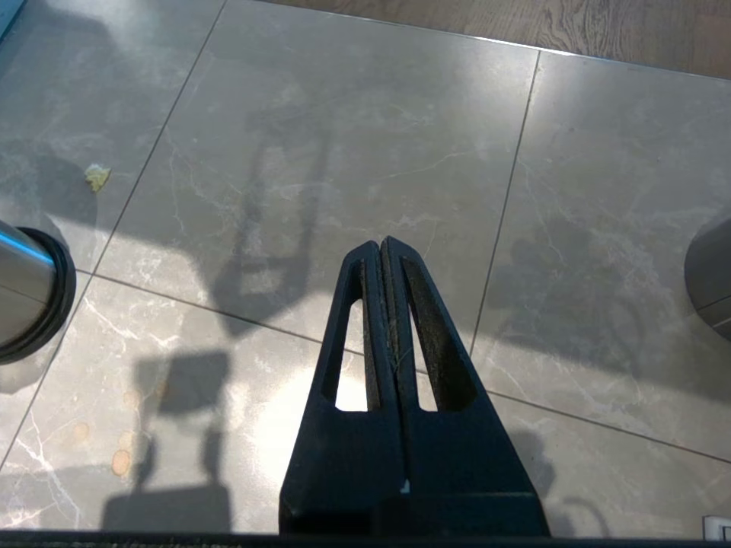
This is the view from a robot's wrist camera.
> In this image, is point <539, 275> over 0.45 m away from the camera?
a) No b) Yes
b) Yes
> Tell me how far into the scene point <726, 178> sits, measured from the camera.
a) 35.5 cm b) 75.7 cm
b) 75.7 cm
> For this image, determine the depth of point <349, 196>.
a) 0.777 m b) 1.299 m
a) 0.777 m
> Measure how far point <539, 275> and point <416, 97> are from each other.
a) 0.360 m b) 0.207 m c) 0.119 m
a) 0.360 m
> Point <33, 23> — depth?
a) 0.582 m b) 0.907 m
b) 0.907 m
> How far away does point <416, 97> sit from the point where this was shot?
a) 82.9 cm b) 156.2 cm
a) 82.9 cm
